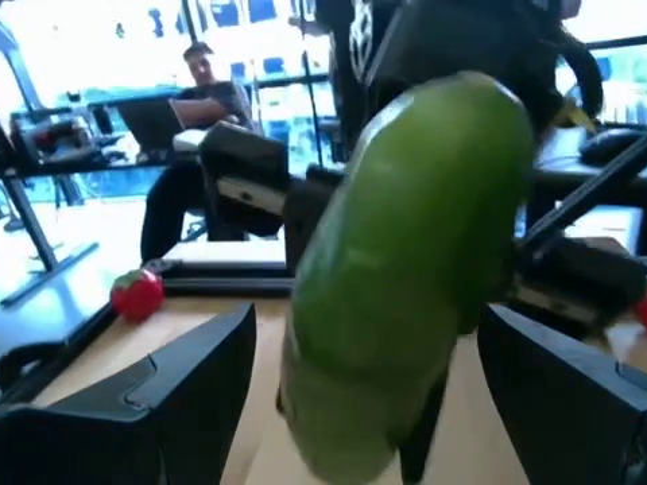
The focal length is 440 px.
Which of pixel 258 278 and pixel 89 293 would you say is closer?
pixel 258 278

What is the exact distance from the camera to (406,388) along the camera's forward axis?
3.44 inches

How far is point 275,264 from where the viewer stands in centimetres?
68.8

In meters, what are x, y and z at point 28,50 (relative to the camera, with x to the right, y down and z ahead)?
(-2.136, -1.395, 3.193)

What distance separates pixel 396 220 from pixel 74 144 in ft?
9.140

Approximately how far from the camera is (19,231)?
145.08 inches

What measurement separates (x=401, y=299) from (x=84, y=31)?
3.774m

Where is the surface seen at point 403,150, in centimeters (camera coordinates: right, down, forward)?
(1.3, -1.4, 6.8)

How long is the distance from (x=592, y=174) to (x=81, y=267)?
3281 millimetres

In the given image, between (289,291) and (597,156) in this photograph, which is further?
(597,156)

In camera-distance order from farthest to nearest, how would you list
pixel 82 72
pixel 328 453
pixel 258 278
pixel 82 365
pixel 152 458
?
pixel 82 72
pixel 258 278
pixel 82 365
pixel 328 453
pixel 152 458

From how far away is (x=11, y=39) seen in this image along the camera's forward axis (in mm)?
3171

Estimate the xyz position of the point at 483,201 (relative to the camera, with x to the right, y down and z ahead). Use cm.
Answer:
(2.5, -0.6, 6.7)

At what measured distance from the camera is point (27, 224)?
285.8 cm

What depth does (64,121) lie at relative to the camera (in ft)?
7.997

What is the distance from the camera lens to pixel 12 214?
3.731 m

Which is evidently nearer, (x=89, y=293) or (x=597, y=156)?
(x=597, y=156)

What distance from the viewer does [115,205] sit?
3.982 meters

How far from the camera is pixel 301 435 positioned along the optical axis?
10.3 cm

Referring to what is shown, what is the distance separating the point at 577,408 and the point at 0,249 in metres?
4.401

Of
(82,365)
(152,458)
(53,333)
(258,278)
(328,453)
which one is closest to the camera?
(152,458)

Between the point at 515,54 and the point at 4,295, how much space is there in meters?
3.508

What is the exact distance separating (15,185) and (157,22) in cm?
140.9
